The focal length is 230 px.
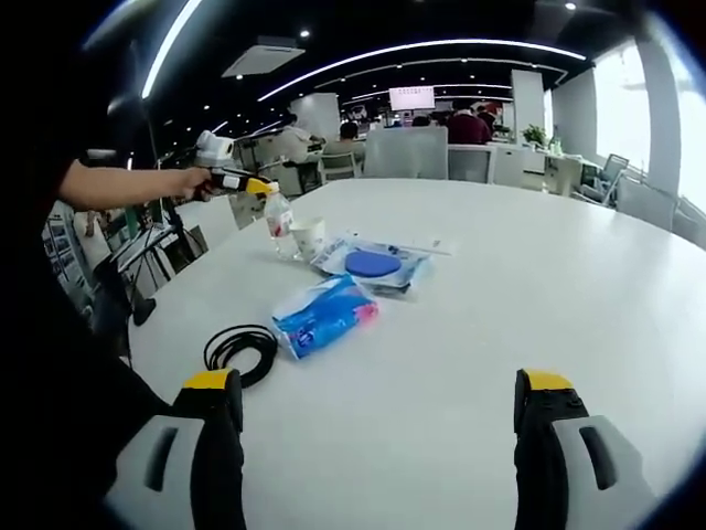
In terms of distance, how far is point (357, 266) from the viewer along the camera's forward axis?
0.433 meters

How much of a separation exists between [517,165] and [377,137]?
2.413 meters

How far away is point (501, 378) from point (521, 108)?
228.09 inches

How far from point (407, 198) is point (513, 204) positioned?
0.375 metres

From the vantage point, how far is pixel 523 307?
308 millimetres

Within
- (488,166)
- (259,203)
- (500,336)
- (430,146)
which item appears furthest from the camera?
(259,203)

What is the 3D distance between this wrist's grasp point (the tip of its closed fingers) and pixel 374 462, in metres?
0.139

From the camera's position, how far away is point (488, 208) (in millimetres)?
650

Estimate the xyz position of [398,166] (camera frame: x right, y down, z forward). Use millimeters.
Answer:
(144, -567, 1174)

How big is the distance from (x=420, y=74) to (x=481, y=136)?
3.778 meters

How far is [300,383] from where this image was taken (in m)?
0.260

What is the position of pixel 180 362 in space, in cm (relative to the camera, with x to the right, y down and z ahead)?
(-34.0, 16.3, 28.5)

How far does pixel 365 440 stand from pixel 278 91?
6.133 meters

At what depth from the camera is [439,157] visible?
105.9cm

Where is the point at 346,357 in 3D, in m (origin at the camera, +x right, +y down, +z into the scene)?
(-0.033, 0.112, 0.288)

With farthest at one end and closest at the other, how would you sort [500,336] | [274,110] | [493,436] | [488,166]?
[274,110] > [488,166] > [500,336] > [493,436]

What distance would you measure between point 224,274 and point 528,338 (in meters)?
0.657

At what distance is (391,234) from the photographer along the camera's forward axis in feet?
1.844

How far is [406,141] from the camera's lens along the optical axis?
1116 millimetres

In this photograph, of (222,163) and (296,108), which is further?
(296,108)

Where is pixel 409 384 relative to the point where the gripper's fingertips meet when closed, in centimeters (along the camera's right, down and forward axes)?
(3.2, 7.5, 11.7)

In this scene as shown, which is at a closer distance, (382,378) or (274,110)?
(382,378)

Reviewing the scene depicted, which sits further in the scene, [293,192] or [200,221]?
[293,192]

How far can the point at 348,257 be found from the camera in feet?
1.524

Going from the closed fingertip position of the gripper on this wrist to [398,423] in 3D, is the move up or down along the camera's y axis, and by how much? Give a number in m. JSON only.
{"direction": "down", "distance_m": 0.104}

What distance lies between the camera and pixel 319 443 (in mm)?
192

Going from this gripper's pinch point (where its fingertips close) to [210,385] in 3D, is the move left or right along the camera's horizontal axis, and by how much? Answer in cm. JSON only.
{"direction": "left", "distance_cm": 8.2}
